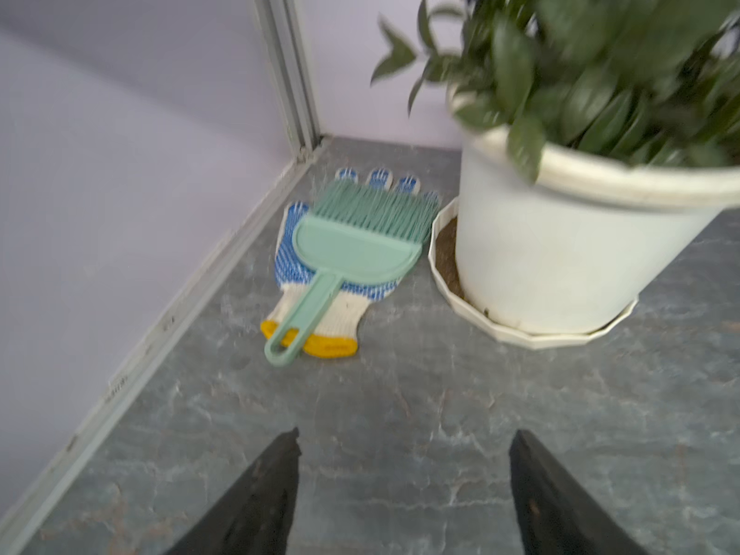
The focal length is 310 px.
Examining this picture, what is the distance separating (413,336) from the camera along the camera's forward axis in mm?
233

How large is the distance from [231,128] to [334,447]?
1.056ft

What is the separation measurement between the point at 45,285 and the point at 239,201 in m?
0.181

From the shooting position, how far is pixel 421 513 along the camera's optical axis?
16.8cm

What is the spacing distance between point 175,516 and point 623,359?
0.296 metres

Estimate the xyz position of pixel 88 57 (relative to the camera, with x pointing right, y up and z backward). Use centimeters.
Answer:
(-19.9, 14.7, -23.7)

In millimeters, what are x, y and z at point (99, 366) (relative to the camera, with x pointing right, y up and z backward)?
(-217, -68, -271)

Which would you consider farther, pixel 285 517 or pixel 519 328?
pixel 519 328

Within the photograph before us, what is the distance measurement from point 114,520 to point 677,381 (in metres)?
0.354

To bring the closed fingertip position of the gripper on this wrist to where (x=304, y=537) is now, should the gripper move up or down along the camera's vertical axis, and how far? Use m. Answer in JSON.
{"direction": "down", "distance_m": 0.079}

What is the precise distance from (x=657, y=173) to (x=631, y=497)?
164 millimetres

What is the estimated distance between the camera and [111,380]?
268 mm

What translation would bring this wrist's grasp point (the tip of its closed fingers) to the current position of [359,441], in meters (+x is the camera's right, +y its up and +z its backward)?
(-0.014, -0.045, -0.099)

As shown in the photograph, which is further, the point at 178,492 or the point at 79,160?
the point at 79,160

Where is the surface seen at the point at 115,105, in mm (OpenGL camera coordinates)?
(-195, 125, -256)

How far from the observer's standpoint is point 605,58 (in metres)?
0.103

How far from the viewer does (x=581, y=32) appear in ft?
0.325

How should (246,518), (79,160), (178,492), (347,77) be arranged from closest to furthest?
(246,518)
(178,492)
(79,160)
(347,77)

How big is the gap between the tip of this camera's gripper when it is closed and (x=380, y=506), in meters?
0.103

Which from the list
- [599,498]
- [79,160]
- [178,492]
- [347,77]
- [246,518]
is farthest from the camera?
[347,77]

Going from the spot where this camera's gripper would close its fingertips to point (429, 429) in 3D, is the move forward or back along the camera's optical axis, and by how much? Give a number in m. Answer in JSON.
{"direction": "forward", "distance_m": 0.098}

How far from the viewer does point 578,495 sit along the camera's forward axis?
0.219ft

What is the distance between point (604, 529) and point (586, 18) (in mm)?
137

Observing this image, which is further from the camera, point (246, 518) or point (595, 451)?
point (595, 451)

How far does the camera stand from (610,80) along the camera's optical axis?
0.102m

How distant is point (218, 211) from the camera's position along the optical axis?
1.163ft

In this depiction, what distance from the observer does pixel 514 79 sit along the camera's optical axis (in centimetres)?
11.1
